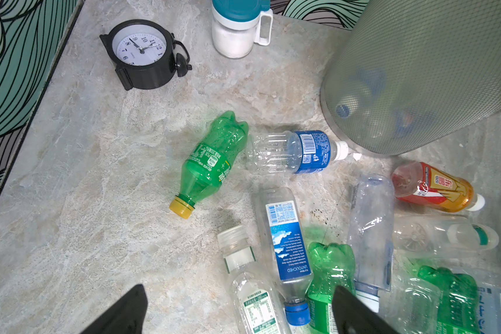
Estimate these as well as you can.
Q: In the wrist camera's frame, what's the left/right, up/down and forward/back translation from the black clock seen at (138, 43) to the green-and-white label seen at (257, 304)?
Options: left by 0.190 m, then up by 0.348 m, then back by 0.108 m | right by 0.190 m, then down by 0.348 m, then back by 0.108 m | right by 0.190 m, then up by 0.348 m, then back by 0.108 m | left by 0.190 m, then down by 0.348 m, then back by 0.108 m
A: right by 0.190 m, then down by 0.348 m, then back by 0.108 m
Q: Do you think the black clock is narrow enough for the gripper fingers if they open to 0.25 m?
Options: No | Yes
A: Yes
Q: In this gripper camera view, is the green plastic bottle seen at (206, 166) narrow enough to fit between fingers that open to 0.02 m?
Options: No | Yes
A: No
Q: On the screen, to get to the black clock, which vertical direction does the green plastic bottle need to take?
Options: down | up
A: up
